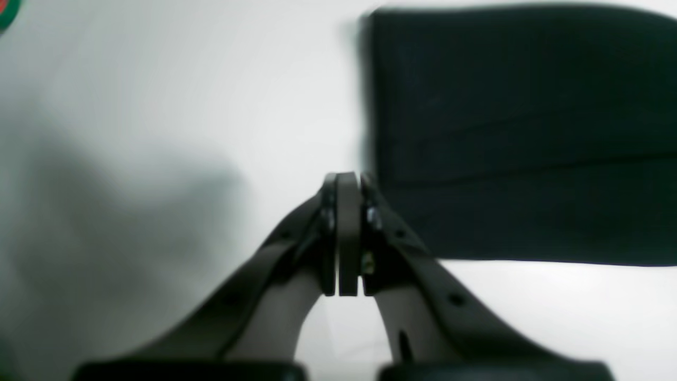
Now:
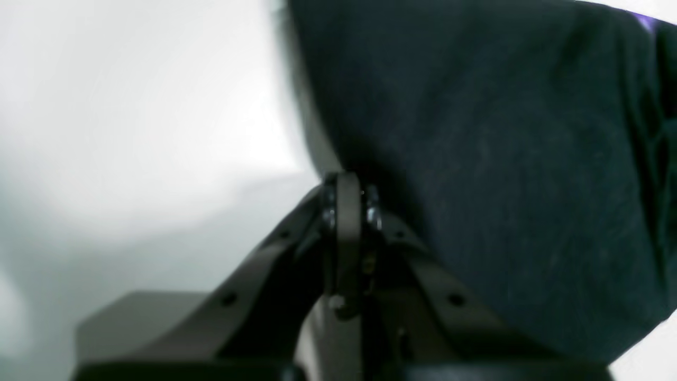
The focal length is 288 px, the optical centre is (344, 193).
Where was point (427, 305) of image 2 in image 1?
on the gripper
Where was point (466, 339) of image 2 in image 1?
on the gripper
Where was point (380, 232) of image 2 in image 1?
on the gripper
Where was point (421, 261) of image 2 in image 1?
on the gripper
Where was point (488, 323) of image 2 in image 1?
on the gripper
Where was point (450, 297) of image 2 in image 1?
on the gripper
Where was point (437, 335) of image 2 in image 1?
on the gripper
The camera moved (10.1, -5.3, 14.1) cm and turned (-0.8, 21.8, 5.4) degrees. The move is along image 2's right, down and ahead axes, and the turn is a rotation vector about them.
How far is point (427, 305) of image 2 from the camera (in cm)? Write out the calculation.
Match in image 1: it moves with the camera, so can't triangulate
Depth ≈ 6.3 cm
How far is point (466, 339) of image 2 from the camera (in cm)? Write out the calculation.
Match in image 1: it moves with the camera, so can't triangulate
Depth ≈ 5.3 cm
